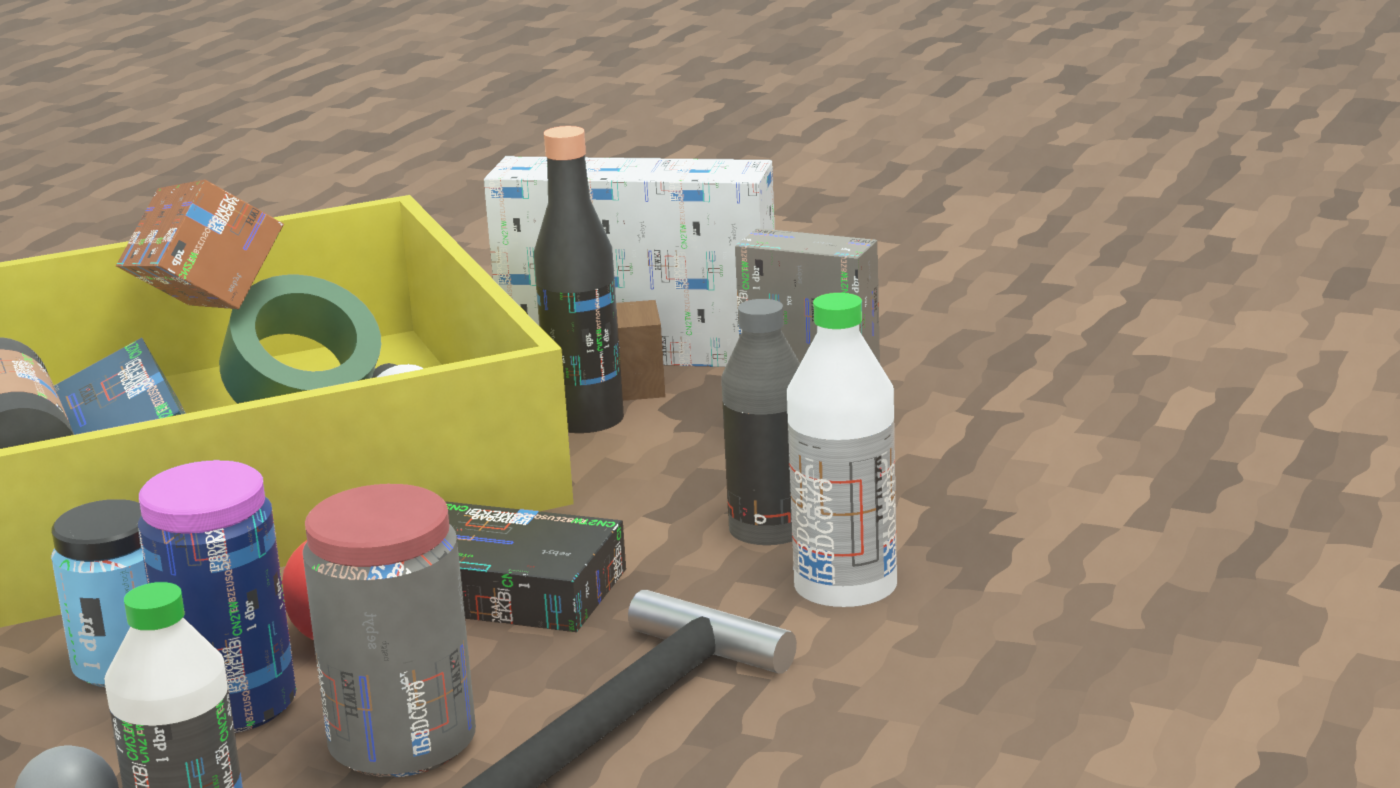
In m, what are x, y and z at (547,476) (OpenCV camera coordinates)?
(-0.108, 0.059, 1.633)

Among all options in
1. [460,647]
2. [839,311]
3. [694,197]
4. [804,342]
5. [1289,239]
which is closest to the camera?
[460,647]

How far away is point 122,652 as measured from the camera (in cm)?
122.2

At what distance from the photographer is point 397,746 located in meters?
1.309

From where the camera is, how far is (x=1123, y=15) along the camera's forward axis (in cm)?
288.5

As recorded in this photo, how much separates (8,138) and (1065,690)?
1665 mm

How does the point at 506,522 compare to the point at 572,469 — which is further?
the point at 572,469

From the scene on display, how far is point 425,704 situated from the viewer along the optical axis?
1.305m

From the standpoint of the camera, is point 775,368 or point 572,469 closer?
point 775,368

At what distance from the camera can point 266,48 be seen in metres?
2.949

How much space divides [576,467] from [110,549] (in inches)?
16.16

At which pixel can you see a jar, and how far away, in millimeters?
[224, 576], 1333 millimeters

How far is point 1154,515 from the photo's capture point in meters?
1.585

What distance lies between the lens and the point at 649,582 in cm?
153.1

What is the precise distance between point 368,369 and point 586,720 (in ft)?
1.504

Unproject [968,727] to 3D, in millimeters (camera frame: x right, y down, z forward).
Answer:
(157, 195, 1342)

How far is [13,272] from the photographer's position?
183.1 cm

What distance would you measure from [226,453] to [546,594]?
0.804 feet
